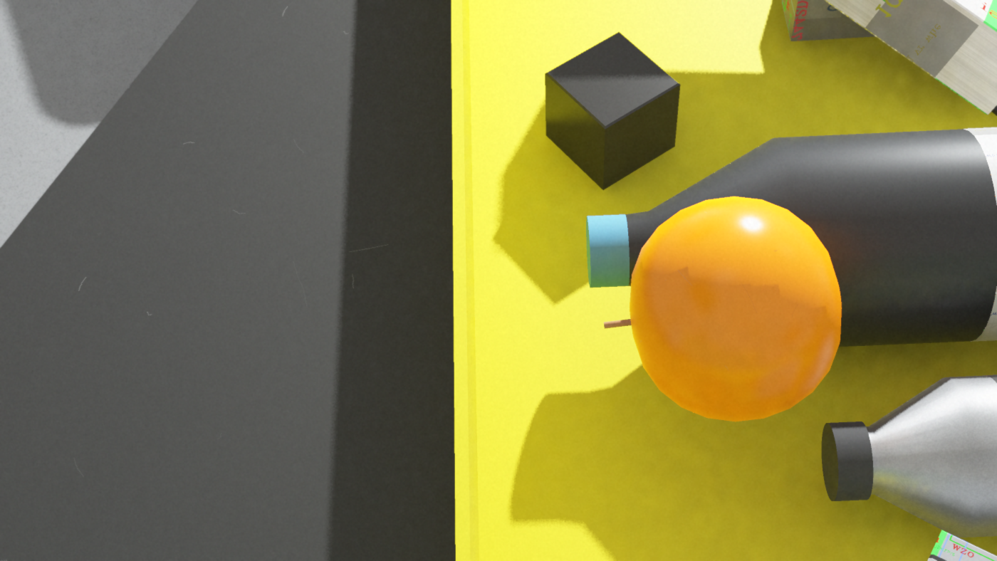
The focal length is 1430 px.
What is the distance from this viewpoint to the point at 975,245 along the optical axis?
549 millimetres

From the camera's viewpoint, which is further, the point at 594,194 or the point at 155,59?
the point at 155,59

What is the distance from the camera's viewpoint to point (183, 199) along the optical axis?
683 millimetres

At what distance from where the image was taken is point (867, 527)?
0.565 meters

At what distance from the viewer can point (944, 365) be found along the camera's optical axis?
60.7 cm

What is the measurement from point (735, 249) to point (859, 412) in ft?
0.469

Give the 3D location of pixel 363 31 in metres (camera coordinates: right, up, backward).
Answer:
(-0.071, 0.130, -0.746)

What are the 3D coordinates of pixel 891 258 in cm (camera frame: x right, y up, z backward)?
(15.2, 0.9, -55.1)

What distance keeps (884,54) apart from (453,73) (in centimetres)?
23.5

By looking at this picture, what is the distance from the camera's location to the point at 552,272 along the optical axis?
64.5 centimetres

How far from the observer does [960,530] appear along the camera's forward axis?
20.99 inches

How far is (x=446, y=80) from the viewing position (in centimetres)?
72.3

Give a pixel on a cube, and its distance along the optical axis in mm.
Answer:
(611, 109), 643 mm

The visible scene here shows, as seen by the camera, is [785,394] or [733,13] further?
[733,13]

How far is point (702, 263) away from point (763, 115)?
22.7 centimetres

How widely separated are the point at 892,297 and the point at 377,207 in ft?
0.807

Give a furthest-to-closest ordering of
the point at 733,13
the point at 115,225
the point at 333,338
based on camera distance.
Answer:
the point at 733,13 > the point at 115,225 > the point at 333,338

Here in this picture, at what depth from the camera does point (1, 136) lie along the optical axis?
5.073ft
